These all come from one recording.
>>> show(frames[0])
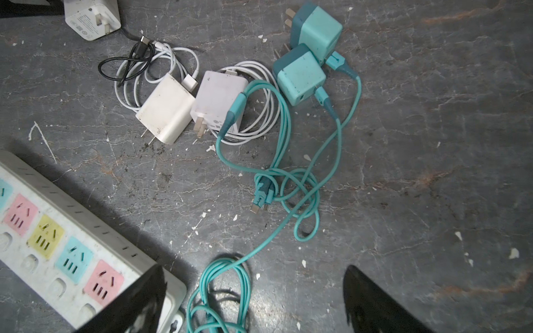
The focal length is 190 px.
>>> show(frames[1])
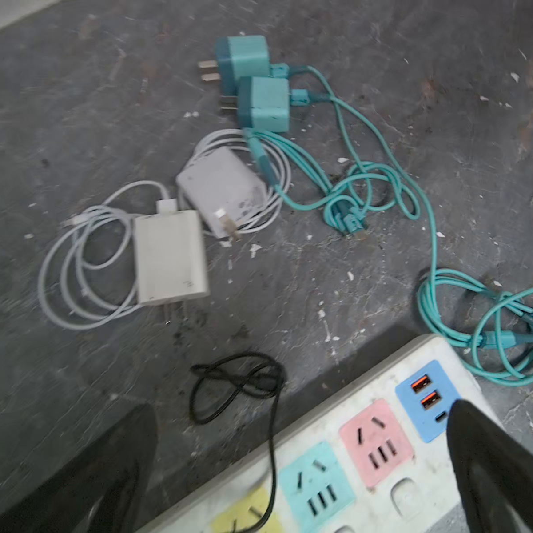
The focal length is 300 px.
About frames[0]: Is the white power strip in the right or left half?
Left.

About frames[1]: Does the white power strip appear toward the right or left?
Right.

